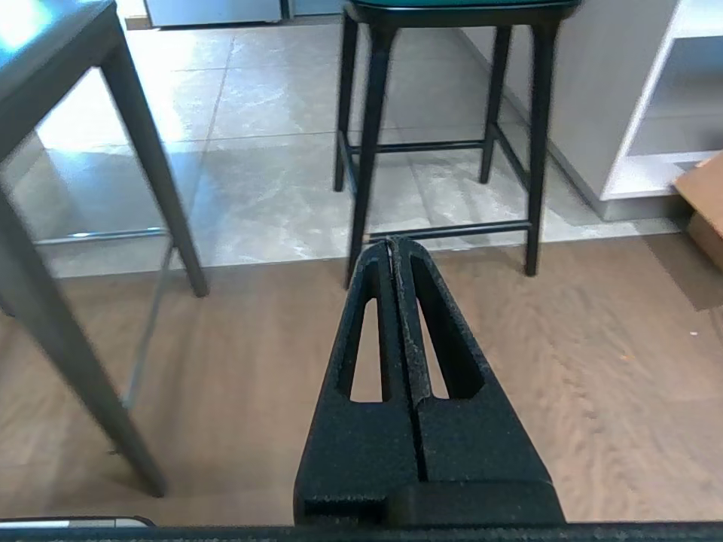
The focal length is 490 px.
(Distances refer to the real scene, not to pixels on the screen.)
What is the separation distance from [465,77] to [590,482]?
1.512 metres

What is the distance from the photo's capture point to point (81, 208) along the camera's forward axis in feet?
4.009

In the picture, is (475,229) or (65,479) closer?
(65,479)

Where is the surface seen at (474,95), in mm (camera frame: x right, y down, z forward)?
(395, -617, 1702)

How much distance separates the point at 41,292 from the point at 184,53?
6.174 ft

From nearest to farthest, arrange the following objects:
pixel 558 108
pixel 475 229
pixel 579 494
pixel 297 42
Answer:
pixel 579 494 → pixel 475 229 → pixel 558 108 → pixel 297 42

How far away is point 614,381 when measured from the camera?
0.855 metres

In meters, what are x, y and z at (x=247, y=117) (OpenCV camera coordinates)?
(-0.376, -0.503, 1.583)

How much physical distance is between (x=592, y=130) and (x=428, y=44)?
3.918 feet

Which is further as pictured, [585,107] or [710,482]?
[585,107]

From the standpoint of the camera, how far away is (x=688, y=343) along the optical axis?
35.94 inches

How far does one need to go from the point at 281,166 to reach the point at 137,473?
0.911m

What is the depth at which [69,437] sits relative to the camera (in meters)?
0.781

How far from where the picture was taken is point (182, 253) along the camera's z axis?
2.955 feet

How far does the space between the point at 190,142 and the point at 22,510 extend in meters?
1.068

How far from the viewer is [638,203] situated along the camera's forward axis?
1162 mm

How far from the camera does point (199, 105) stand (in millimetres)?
1658

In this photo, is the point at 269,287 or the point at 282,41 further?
the point at 282,41

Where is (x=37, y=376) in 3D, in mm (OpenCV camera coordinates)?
(-589, 192, 862)

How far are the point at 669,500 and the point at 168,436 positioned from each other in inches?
30.54

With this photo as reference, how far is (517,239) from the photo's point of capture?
1.133 meters

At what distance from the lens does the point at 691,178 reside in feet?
3.363

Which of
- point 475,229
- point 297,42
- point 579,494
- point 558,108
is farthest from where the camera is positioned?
point 297,42
